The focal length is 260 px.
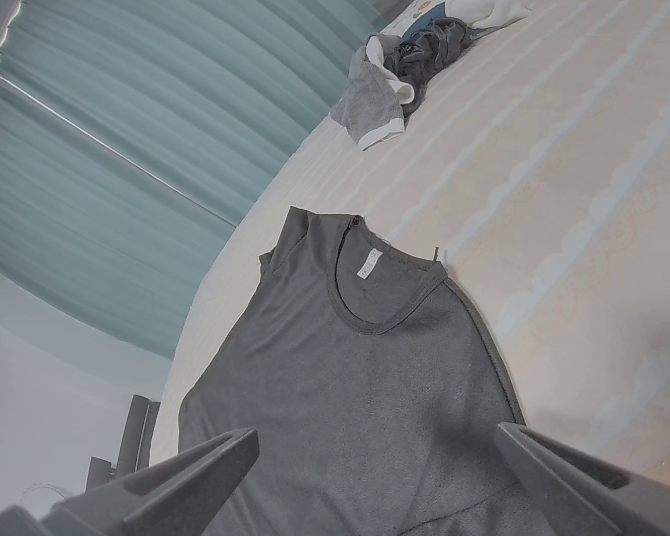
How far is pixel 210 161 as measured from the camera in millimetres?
1515

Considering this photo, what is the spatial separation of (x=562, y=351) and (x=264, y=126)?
5.654ft

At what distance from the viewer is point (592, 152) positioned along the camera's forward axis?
126 mm

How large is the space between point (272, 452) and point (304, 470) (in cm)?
6.0

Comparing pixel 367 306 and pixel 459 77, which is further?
pixel 459 77

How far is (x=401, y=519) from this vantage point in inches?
4.03

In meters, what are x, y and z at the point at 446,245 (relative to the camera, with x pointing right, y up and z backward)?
(0.088, 0.020, -0.198)

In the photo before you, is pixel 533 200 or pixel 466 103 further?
pixel 466 103

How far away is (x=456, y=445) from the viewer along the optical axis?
0.352 ft

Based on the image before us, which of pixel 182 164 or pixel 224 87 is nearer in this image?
pixel 224 87

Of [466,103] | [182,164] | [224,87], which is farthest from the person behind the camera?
[182,164]

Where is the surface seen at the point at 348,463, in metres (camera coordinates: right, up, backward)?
(0.006, -0.136, -0.152)

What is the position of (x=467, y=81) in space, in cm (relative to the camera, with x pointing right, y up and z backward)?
(18.9, 28.9, -32.3)

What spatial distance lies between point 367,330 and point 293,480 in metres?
0.148

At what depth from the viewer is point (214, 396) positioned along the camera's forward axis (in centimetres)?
41.8

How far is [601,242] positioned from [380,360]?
16.5 centimetres

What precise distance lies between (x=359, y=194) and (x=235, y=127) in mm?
1436

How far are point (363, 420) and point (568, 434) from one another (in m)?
0.129

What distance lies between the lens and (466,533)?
0.075 metres

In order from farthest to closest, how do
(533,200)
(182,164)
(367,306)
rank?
(182,164) > (367,306) > (533,200)

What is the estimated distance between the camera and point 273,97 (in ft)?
4.571

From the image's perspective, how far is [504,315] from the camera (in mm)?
131

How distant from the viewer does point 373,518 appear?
0.374ft
